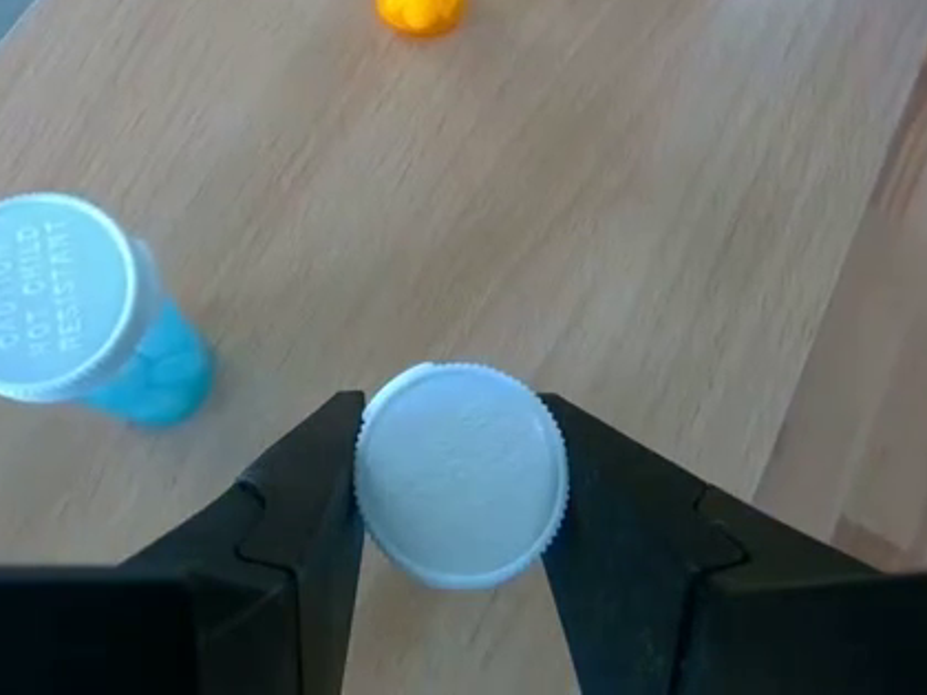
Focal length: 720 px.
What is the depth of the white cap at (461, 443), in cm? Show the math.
Physical size ~ 2.6 cm
Endpoints: (461, 365), (461, 587)
Size in the image = 587 - 365 = 222 px
Depth = focal length * physical size / size in the image = 720 * 2.6 / 222 = 8.4 cm
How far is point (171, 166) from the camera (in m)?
0.16
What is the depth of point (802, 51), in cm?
17.3
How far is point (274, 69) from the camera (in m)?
0.17
